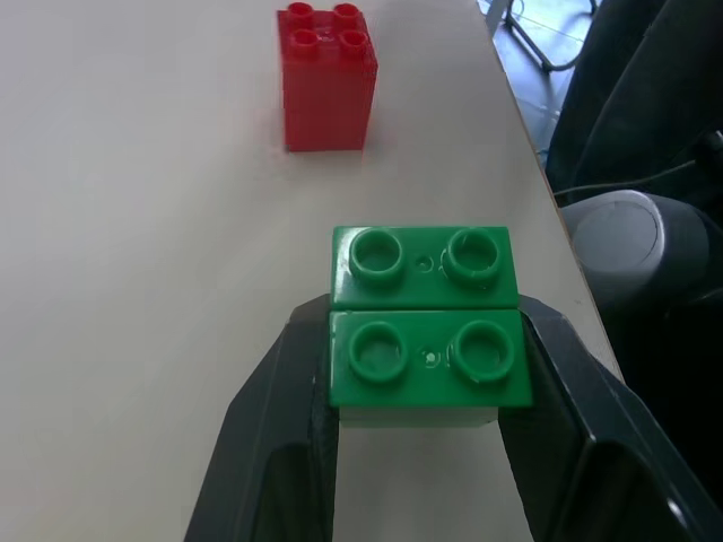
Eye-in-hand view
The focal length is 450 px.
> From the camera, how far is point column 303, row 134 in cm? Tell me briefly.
About 16.6 cm.
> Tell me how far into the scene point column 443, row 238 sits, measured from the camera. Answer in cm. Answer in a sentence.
The camera is 8.2 cm from point column 443, row 238.
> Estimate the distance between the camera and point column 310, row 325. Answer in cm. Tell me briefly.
Depth: 7.8 cm.
